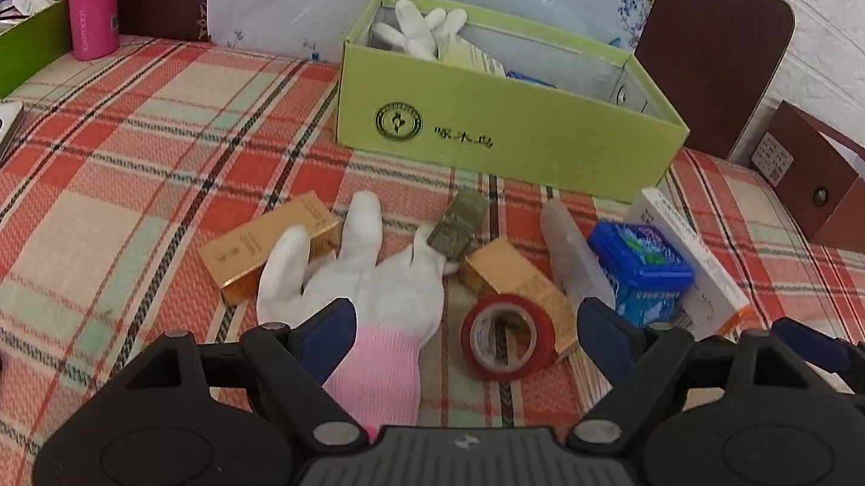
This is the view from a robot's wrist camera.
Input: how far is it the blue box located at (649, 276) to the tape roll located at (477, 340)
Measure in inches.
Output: 4.0 inches
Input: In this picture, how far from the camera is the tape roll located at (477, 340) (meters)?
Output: 0.225 meters
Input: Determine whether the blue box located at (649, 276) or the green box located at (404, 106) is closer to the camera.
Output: The blue box
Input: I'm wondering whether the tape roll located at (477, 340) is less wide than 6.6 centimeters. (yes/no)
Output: Yes
